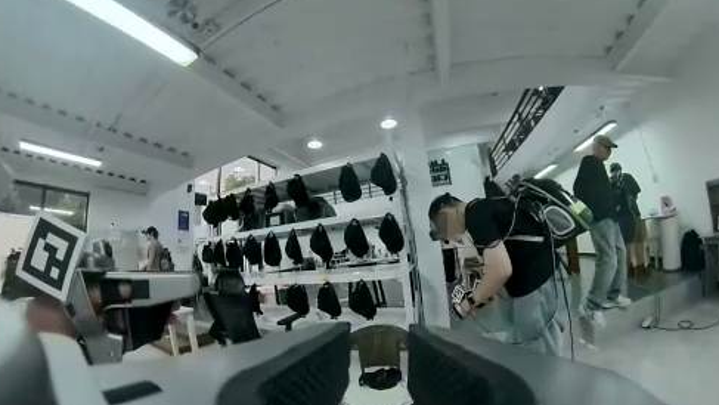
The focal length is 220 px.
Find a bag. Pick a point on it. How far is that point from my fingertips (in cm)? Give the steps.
Where the fingertips would meet: at (366, 321), depth ≈ 10.7 cm
Bag: at (355, 238), depth ≈ 144.8 cm
Forward = object depth - fingertip depth = 144.8 - 10.7 = 134.1 cm
Right of the fingertips ≈ -16.0 cm
Down from the fingertips ≈ 9.2 cm
Total distance = √(forward² + right² + down²) = √(134.1² + (-16.0)² + 9.2²) = 135.4 cm
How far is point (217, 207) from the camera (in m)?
1.865
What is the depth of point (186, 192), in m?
4.275
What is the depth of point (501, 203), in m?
1.008
